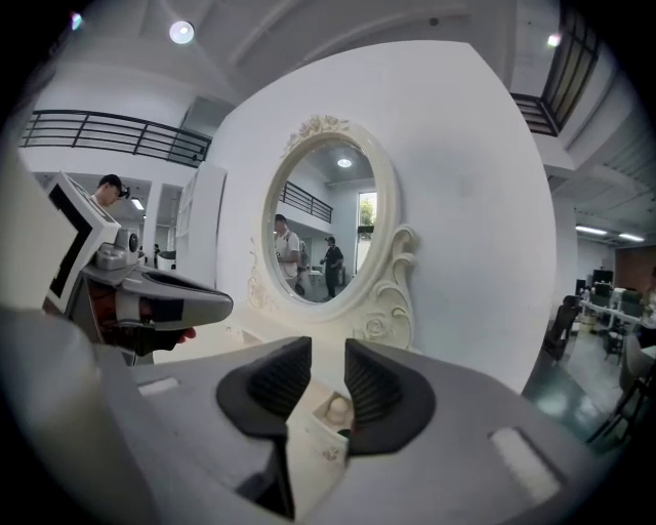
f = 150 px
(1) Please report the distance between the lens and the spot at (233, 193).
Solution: About 40 inches.
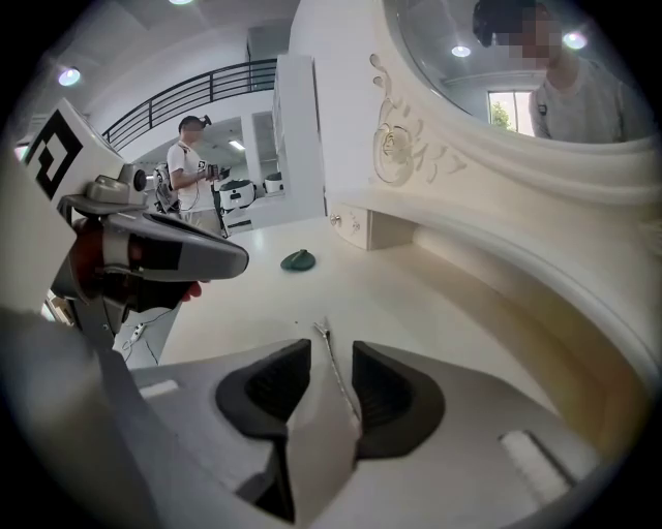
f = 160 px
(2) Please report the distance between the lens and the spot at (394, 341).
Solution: About 5 inches.
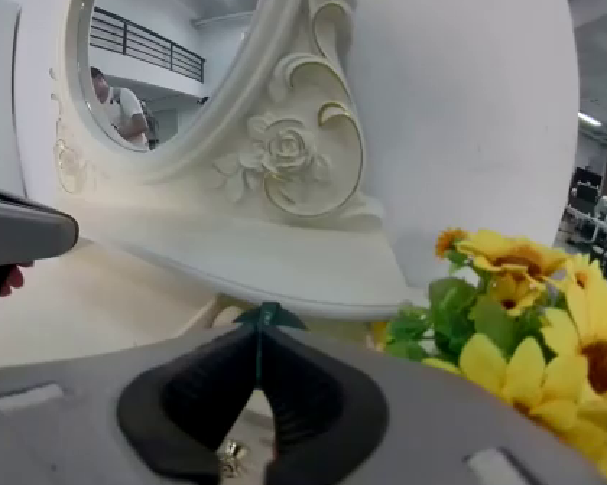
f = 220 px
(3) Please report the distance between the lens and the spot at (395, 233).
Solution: About 11 inches.
